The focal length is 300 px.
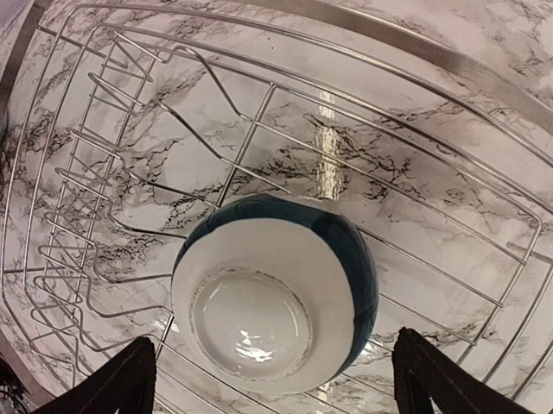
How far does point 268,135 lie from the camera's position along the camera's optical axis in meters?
0.208

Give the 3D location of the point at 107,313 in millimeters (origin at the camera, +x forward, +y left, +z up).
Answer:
(264, 168, -113)

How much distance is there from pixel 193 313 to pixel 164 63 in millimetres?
215

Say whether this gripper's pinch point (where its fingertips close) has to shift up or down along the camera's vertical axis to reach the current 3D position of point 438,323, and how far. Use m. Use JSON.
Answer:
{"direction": "down", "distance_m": 0.032}

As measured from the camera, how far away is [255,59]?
0.685 feet

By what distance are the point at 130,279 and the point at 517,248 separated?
1.044 ft

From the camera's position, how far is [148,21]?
0.241m

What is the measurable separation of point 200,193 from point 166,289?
0.090 meters

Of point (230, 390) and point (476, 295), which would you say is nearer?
point (476, 295)

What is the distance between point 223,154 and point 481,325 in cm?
23.1

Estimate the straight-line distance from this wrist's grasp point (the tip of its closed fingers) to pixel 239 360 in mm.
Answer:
31

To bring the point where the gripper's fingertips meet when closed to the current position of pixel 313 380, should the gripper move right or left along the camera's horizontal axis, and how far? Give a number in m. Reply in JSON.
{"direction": "right", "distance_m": 0.019}

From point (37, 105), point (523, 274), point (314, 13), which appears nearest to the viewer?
point (523, 274)

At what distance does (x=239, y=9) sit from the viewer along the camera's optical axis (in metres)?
0.212

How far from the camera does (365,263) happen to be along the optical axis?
129mm

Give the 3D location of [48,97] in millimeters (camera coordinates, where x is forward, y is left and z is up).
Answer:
(294, 284, 138)

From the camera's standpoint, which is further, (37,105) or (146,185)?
(37,105)

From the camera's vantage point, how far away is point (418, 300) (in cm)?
17.9

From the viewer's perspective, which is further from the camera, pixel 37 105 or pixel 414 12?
pixel 37 105

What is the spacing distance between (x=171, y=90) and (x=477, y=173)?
24.4 centimetres

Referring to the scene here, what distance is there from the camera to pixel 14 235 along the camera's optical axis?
0.329m

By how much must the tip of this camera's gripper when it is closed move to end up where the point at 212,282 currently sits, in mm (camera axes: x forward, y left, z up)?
(26, 25, 19)

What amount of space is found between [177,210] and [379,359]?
0.194m

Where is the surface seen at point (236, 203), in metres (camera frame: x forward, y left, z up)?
(0.142, 0.016, 0.000)

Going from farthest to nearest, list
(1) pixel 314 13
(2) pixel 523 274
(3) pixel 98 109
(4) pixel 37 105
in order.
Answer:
(4) pixel 37 105
(3) pixel 98 109
(1) pixel 314 13
(2) pixel 523 274

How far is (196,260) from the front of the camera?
0.131 metres

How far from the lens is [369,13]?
18.1 cm
